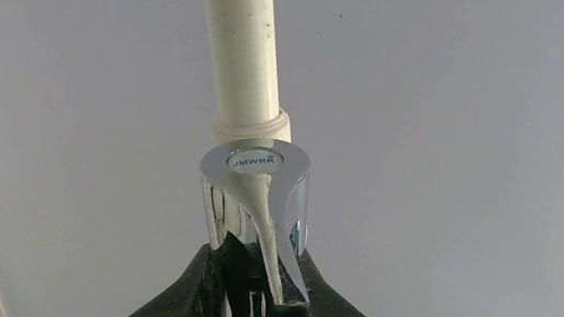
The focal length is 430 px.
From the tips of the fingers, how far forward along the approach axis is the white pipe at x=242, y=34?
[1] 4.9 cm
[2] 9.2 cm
1
